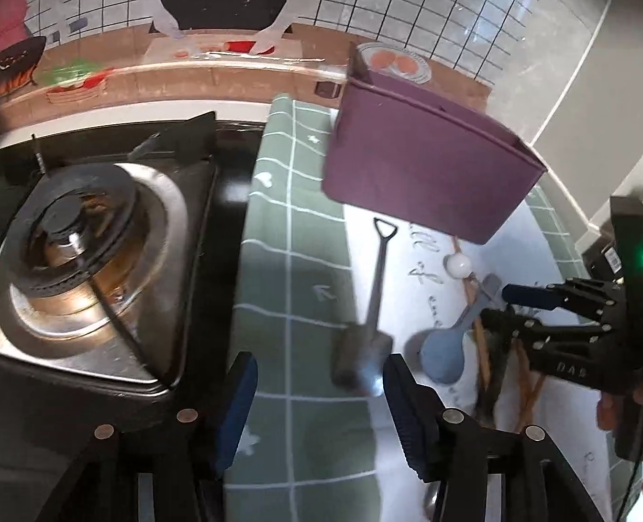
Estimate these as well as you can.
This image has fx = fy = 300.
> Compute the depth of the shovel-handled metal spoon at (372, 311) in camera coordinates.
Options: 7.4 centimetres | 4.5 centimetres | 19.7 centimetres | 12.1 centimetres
19.7 centimetres
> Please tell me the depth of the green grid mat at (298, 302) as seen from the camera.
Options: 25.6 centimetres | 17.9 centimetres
17.9 centimetres
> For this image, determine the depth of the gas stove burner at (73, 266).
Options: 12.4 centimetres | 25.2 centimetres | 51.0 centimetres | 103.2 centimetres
12.4 centimetres
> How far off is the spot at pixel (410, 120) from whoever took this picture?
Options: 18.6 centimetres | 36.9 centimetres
18.6 centimetres
